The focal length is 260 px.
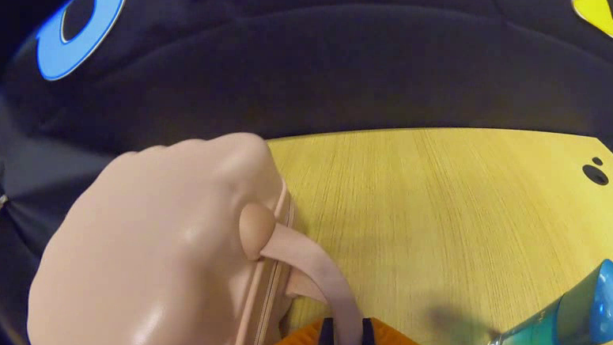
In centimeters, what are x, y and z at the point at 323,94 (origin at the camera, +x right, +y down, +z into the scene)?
(2.1, -12.4, 33.8)

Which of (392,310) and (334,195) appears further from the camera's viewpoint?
(334,195)

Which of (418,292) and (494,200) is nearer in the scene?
(418,292)

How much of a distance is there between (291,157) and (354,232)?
0.554 feet

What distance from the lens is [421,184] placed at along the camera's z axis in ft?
0.848

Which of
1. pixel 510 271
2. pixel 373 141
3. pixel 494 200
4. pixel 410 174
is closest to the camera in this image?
pixel 510 271

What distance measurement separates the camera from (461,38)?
223 millimetres

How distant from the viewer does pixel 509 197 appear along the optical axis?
21.2 cm

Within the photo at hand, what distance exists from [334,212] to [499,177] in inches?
8.08

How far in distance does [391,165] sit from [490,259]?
16.9 cm

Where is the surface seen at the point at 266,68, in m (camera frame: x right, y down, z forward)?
(-0.057, -0.159, 0.314)

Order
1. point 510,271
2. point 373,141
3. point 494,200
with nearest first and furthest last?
point 510,271 → point 494,200 → point 373,141

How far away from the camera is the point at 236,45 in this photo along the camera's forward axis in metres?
0.285

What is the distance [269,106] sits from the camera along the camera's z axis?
367 mm

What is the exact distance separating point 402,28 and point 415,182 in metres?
0.210

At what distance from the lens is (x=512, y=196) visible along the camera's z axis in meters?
0.211

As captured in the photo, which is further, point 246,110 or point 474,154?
point 246,110

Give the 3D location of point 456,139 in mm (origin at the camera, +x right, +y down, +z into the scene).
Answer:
(208, -60, 310)

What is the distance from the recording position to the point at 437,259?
0.182m

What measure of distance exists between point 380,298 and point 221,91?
1.185ft

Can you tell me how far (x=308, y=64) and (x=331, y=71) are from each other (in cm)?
3.1

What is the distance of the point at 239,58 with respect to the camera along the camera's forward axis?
30.1cm

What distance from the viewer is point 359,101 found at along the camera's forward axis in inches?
13.28
